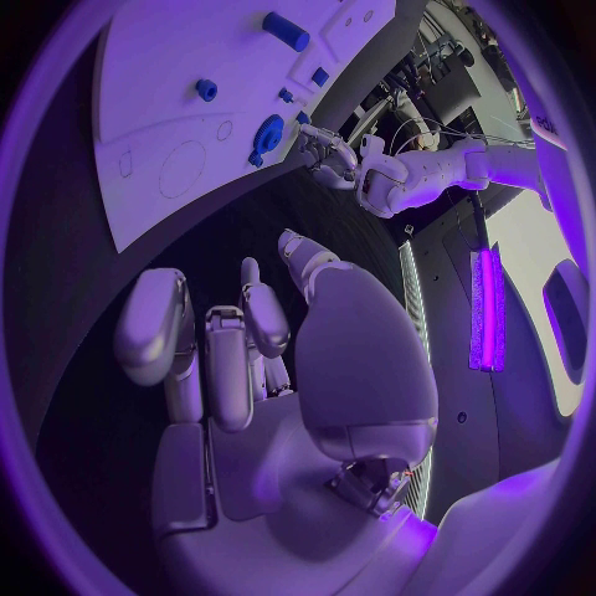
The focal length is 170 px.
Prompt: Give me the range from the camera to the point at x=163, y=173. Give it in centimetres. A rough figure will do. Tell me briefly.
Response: Close to 12 centimetres.

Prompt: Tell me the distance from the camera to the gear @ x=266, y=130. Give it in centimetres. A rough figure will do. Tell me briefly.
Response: The camera is 21 centimetres from the gear @ x=266, y=130.

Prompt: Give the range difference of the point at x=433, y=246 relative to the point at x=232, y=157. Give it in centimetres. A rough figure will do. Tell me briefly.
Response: By about 160 centimetres.

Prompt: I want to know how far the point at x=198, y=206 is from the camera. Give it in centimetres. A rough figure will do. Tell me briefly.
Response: Depth: 24 centimetres.

